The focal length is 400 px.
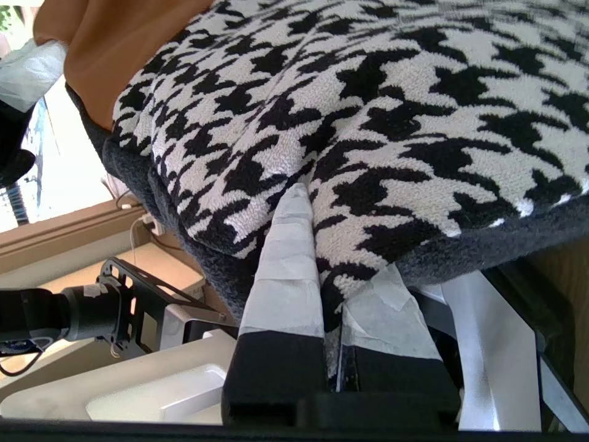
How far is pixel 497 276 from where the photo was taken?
46.3 centimetres

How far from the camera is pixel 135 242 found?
1614 millimetres

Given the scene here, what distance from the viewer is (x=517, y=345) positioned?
0.461 meters

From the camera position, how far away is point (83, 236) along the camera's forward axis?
146.2 centimetres

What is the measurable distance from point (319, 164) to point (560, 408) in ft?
1.664

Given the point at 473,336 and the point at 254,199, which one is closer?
the point at 254,199

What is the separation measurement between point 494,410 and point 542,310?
0.140 meters

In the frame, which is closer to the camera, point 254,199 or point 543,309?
point 254,199

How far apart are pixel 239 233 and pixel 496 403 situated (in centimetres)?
50.0

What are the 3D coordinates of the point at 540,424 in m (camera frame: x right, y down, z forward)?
(0.290, 0.240, 0.471)

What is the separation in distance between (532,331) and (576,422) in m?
0.116

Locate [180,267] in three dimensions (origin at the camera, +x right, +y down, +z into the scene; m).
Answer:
(-0.447, 0.180, 1.534)

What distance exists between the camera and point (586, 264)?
1.981 feet

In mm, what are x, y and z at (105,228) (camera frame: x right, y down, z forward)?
(-737, 29, 1511)

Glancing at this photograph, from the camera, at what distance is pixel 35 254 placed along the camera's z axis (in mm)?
1352

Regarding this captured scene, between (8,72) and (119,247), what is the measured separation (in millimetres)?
1408

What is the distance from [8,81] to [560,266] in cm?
73.5

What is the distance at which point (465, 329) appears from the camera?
492mm

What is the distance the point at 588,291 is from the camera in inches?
24.14

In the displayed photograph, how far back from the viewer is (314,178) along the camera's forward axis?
128 mm

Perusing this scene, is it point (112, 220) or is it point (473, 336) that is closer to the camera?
point (473, 336)

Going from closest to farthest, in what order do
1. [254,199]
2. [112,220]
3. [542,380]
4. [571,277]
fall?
[254,199]
[542,380]
[571,277]
[112,220]

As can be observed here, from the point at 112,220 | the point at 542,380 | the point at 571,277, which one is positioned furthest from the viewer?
the point at 112,220
